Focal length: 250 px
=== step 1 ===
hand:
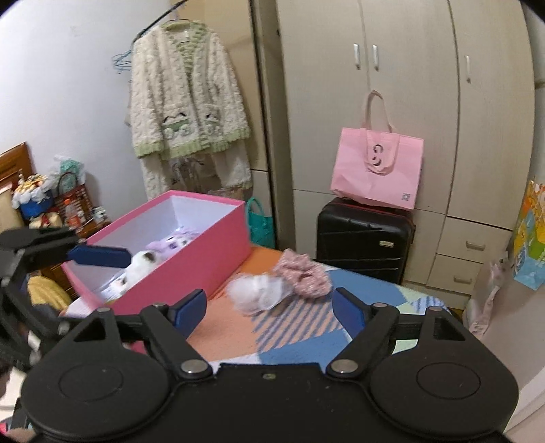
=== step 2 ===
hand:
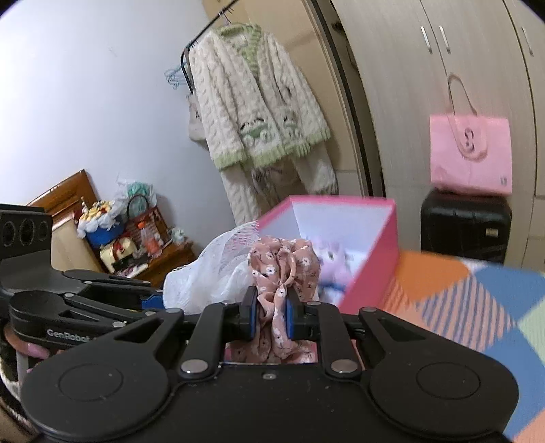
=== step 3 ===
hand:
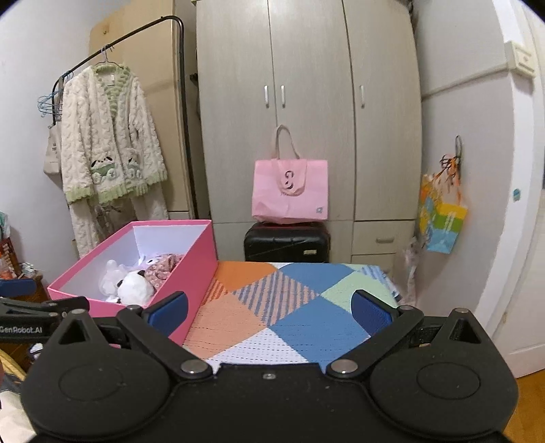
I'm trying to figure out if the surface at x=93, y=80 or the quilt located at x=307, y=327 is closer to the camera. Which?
quilt located at x=307, y=327

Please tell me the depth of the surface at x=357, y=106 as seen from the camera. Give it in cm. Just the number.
98.6

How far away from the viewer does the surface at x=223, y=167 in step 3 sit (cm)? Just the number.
115.6

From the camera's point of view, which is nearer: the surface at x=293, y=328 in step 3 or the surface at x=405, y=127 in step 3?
surface at x=293, y=328 in step 3

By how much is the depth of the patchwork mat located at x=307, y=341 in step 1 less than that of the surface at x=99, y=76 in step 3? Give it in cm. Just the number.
47.3

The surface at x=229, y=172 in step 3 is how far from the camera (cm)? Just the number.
116.4

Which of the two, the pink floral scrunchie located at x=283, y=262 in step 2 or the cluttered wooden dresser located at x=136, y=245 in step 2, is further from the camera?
cluttered wooden dresser

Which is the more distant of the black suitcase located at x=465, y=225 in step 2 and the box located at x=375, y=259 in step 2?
black suitcase

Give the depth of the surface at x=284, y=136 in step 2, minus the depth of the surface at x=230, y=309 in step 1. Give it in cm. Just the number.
65.3

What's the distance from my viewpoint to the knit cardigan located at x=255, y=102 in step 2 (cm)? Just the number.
92.6

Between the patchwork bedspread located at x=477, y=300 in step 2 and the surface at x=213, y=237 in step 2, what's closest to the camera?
patchwork bedspread located at x=477, y=300 in step 2

